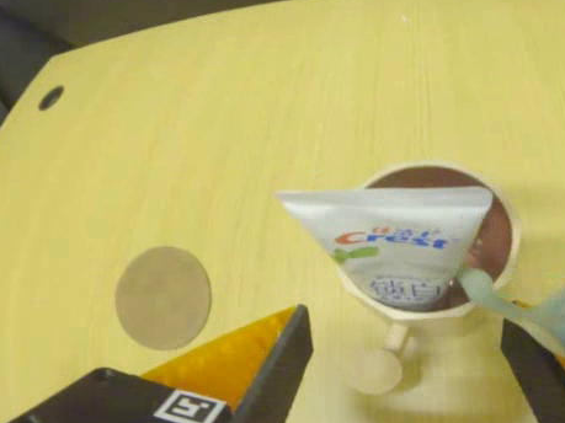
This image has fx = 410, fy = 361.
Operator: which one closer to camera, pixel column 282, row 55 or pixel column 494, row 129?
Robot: Pixel column 494, row 129 is nearer.
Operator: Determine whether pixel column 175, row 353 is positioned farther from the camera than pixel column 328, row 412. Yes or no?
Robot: Yes
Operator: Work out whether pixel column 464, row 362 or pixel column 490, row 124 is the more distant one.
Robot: Pixel column 490, row 124.
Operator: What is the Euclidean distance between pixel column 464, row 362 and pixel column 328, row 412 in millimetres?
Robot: Estimated: 92 millimeters.
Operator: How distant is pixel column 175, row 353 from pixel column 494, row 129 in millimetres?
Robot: Around 313 millimeters, point to point.
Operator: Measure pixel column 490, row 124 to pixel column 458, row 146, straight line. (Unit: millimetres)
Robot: About 36 millimeters, straight-line.
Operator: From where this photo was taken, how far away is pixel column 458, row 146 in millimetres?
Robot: Roughly 268 millimeters from the viewpoint.
